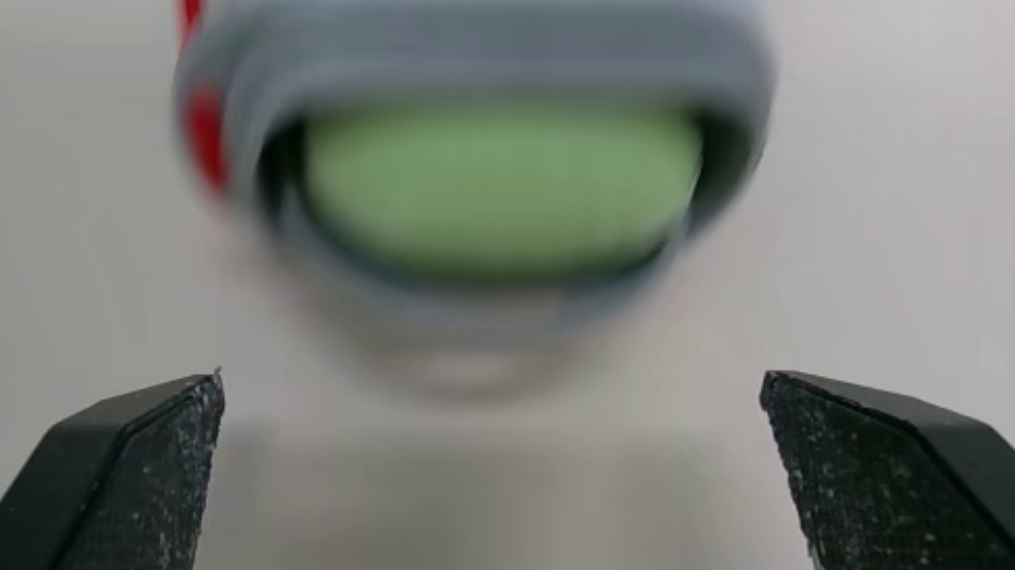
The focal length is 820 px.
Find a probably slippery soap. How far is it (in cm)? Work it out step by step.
Location: (481, 188)
Edge pixels: (311, 195), (693, 191)
Size in the image = sqrt((693 - 311)**2 + (195 - 191)**2) = 382 px
True size ~ 4.7 cm
Depth = focal length * true size / size in the image = 820 * 4.7 / 382 = 10.1 cm
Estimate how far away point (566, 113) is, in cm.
9.1
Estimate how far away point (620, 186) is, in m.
0.10
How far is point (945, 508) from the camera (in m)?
0.07
